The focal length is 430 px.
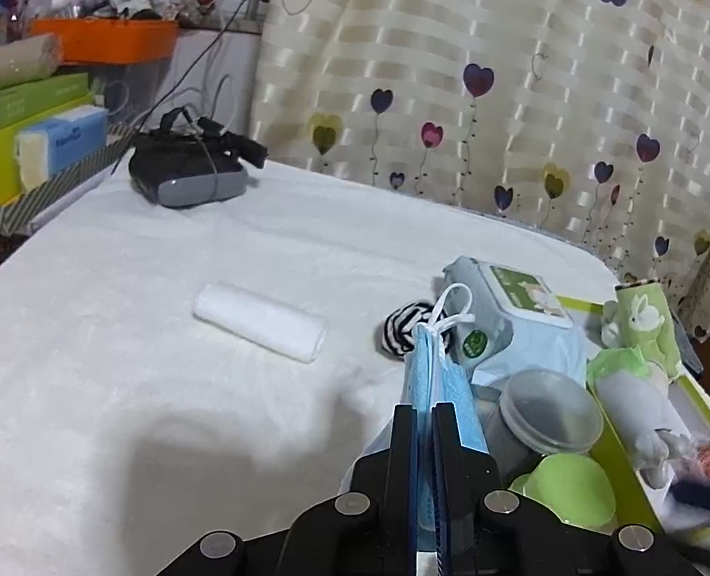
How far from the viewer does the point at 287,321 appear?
0.315 meters

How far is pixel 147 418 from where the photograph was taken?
9.38 inches

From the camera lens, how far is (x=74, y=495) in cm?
18.0

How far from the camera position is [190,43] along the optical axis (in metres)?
0.730

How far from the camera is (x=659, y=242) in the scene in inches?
32.85

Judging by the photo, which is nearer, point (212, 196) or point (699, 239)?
point (212, 196)

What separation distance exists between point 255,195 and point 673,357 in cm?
51.5

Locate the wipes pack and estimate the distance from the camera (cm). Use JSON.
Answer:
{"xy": [508, 312], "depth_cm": 30.0}

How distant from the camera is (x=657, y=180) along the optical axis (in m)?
0.784

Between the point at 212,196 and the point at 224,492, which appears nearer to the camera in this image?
the point at 224,492

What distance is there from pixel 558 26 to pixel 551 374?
66.6 cm

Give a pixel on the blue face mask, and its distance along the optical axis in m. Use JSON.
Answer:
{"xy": [436, 380], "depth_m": 0.141}

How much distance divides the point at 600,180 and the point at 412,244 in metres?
0.509

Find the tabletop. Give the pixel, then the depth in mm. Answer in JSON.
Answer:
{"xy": [70, 424], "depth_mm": 216}

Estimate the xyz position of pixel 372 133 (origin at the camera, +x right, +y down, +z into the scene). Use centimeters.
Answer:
(2.5, -27.4, 73.3)

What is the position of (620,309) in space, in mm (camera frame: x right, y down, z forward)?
(265, 20, 375)

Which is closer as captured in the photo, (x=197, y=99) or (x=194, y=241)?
(x=194, y=241)

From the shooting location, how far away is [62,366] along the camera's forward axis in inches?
9.81

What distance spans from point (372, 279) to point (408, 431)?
12.73 inches

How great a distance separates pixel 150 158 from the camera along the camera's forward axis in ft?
1.429
